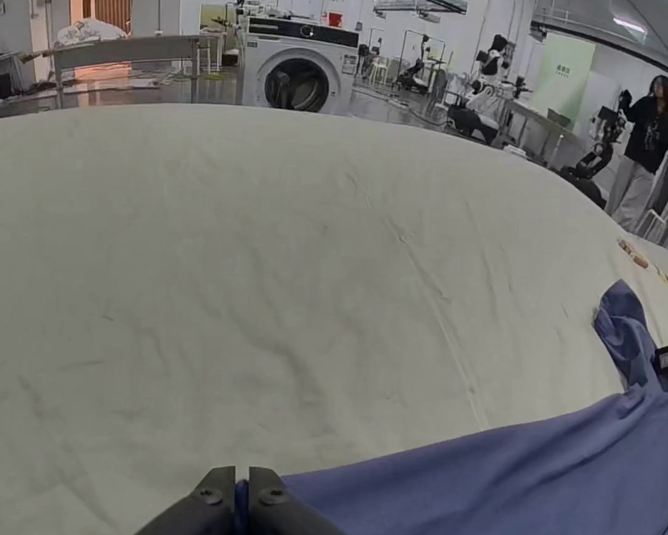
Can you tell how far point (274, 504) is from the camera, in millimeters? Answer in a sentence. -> The camera sees point (274, 504) at a depth of 80 mm.
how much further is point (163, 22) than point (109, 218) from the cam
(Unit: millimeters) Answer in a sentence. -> Seen from the camera, point (163, 22) lies further off than point (109, 218) by about 4348 mm.
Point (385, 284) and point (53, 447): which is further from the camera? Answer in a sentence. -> Measured from the camera, the farther of point (385, 284) and point (53, 447) is point (385, 284).
